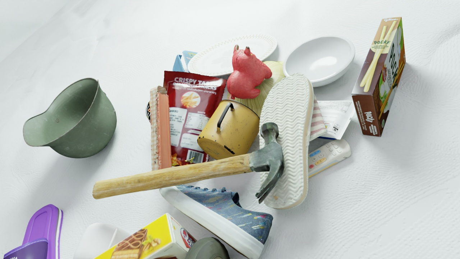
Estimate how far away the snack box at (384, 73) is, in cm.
56.7
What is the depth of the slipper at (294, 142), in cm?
57.4
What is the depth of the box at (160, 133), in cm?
64.4
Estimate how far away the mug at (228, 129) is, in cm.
63.2
